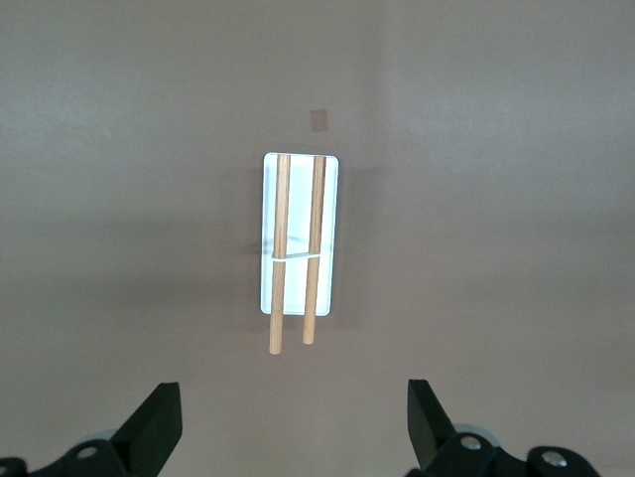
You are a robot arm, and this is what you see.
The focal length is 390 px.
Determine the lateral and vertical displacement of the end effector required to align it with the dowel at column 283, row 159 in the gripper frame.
3.1 cm left / 13.0 cm up.
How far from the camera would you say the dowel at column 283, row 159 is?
41.7 cm.
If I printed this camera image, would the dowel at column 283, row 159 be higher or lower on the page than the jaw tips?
Higher.
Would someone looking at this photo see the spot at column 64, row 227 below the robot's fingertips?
No.
